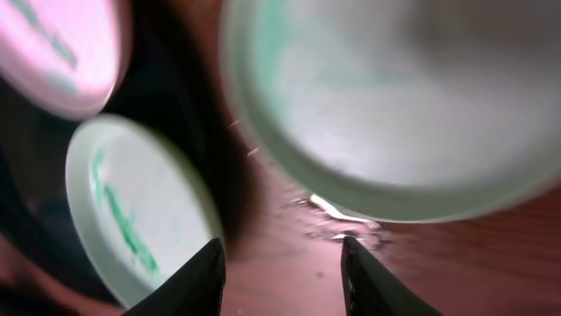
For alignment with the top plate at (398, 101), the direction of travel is right.
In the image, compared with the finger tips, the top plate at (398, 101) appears higher.
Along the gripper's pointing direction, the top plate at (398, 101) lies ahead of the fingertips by 80mm.
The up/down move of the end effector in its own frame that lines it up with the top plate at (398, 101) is 35mm up.
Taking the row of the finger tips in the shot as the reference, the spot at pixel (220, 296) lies below it.
